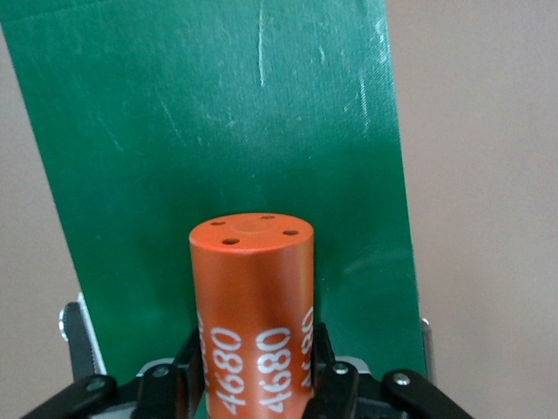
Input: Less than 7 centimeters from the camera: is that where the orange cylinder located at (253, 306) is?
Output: No.
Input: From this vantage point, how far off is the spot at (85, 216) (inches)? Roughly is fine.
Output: 5 inches.
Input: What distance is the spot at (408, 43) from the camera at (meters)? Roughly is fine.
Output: 0.22 meters.
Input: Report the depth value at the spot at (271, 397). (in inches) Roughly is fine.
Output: 5 inches.
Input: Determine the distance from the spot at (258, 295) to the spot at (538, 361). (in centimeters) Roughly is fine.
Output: 28 centimeters.
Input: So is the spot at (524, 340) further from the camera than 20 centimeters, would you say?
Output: Yes.
